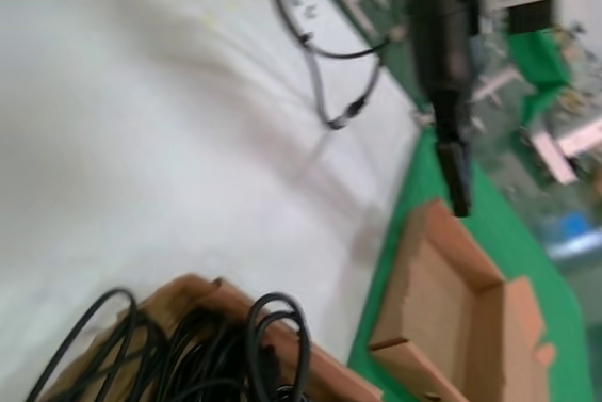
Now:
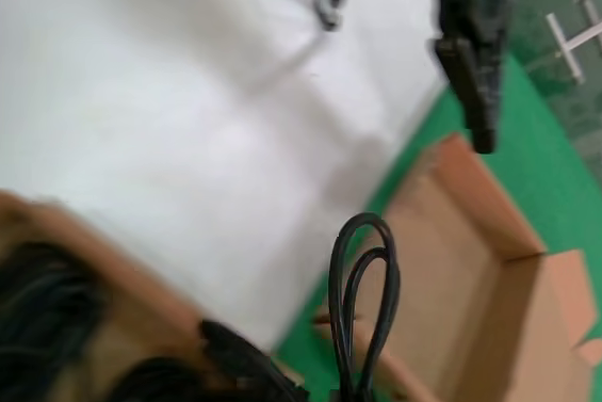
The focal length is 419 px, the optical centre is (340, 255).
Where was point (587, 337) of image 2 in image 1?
[540, 344]
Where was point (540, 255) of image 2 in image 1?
[502, 283]
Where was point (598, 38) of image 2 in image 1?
[490, 96]
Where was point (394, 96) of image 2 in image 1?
[380, 171]
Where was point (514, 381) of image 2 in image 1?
[505, 378]
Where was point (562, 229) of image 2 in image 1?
[507, 262]
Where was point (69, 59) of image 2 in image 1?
[182, 170]
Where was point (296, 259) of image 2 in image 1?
[344, 304]
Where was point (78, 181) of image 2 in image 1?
[204, 261]
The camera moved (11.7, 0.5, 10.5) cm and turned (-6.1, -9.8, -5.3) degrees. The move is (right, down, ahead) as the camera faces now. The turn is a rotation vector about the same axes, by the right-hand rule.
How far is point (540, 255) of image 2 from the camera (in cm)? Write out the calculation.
In image 1: (502, 283)
Lens distortion: small
Without the rotation = (502, 283) rotated by (6.1, 9.8, 5.3) degrees = (589, 258)
Shift in x = 589 - 540 = 49 px
Pixels from centre = 589 - 340 = 249 px
Depth = (focal length * move right - pixels from centre * move ahead) / shift = (419 * 11.7 - 249 * 10.5) / 49 = (4902.3 - 2614.5) / 49 = 2287.8 / 49 = 46.7 cm
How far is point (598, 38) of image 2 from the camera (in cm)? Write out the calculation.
In image 1: (490, 96)
Lens distortion: small
Without the rotation = (490, 96) rotated by (6.1, 9.8, 5.3) degrees = (606, 46)
Shift in x = 606 - 598 = 8 px, too small to triangulate
Depth ~ 353.2 cm
